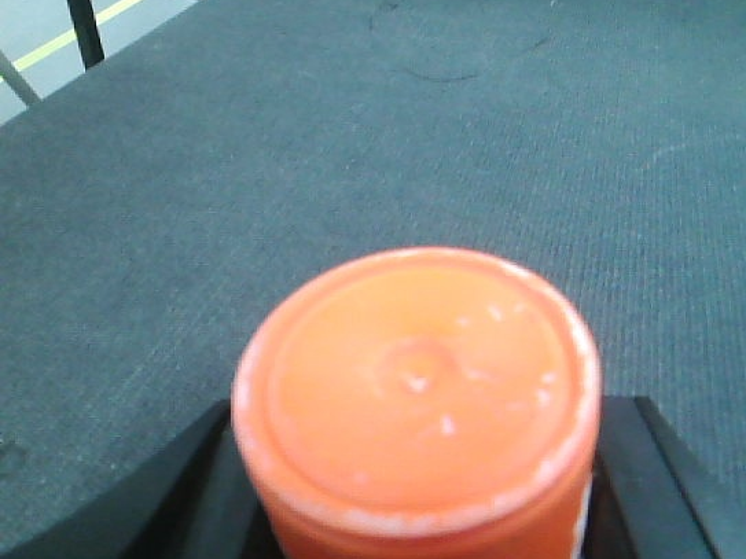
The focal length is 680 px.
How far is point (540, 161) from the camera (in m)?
0.265
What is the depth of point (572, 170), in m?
0.261
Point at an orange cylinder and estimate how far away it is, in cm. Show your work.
Position in the image: (416, 394)
Edge pixels: (234, 427), (596, 427)
Span in the image = 596 - 234 = 362 px
True span ~ 4.2 cm
Distance = focal length * true span / span in the image = 680 * 4.2 / 362 = 7.9 cm
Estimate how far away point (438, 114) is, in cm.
28.6
